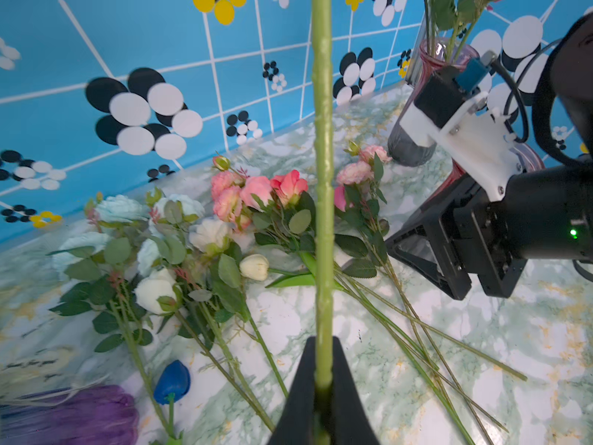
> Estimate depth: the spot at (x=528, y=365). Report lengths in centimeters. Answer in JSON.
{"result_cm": 33.8}
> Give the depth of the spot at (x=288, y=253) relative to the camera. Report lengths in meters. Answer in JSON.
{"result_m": 0.431}
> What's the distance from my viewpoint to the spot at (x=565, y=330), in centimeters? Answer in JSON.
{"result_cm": 35.8}
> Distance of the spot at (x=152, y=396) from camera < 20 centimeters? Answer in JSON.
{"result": false}
